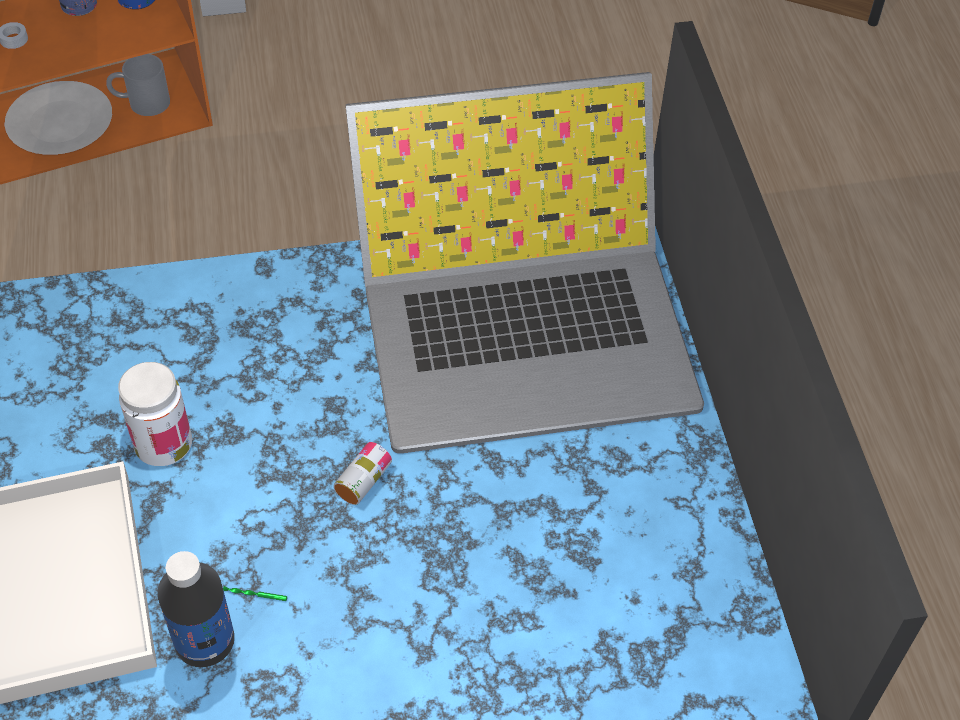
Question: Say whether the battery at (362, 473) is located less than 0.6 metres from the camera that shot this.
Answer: no

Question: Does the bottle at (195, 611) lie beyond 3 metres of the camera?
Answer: no

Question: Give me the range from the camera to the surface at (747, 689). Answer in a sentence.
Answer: The distance from the camera to the surface at (747, 689) comes out to 1.41 metres.

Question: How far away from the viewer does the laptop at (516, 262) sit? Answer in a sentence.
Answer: The picture puts the laptop at (516, 262) at a depth of 1.70 metres.

